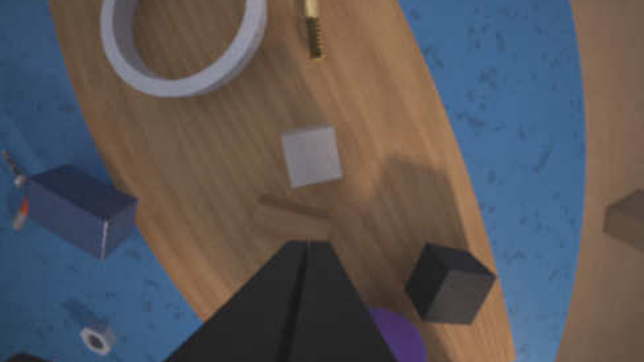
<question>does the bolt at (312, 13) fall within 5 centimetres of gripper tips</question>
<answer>no</answer>
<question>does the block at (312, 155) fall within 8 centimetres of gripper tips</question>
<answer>yes</answer>
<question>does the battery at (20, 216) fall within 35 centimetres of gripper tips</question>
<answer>yes</answer>
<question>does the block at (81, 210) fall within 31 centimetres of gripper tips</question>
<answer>yes</answer>
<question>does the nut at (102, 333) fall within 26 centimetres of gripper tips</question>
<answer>yes</answer>
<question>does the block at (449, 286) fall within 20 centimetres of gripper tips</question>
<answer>yes</answer>
